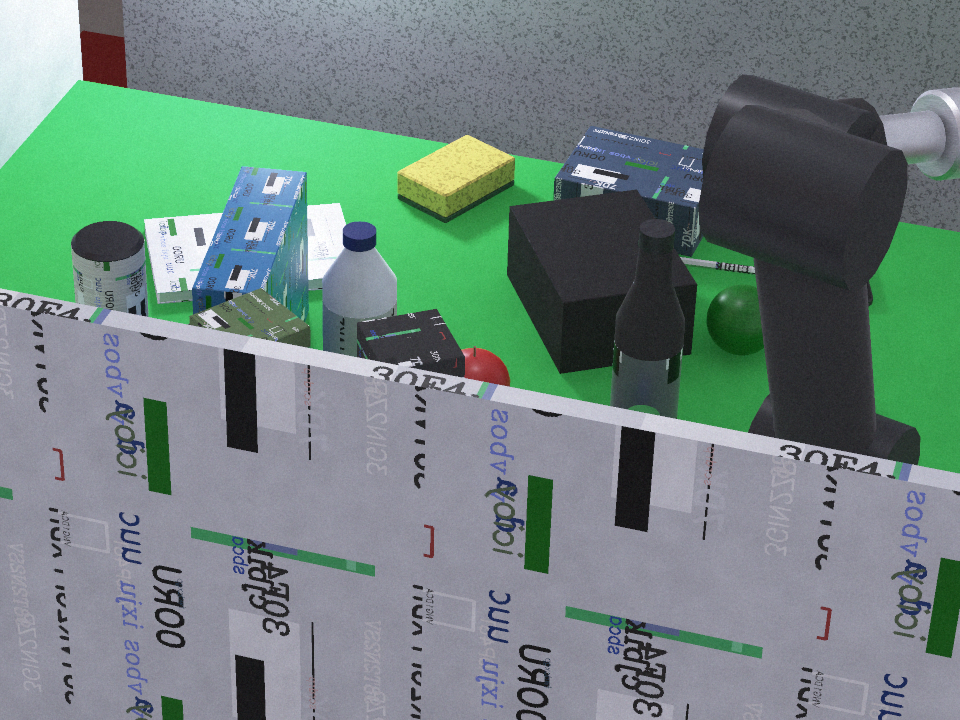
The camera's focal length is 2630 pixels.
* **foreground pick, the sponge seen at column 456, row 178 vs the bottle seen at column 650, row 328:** bottle
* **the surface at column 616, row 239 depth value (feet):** 8.2
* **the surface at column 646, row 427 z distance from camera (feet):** 6.0
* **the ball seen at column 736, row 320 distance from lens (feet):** 8.0
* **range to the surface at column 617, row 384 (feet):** 7.5
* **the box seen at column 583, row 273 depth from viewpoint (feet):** 8.0
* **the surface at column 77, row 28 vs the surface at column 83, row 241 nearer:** surface at column 83, row 241
